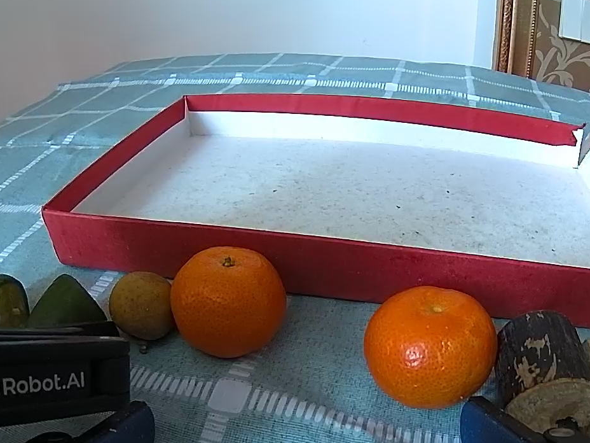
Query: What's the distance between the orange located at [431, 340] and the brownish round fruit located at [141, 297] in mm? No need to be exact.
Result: 109
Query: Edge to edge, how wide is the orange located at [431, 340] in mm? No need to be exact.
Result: 44
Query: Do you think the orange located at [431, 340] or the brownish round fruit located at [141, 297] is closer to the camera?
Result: orange
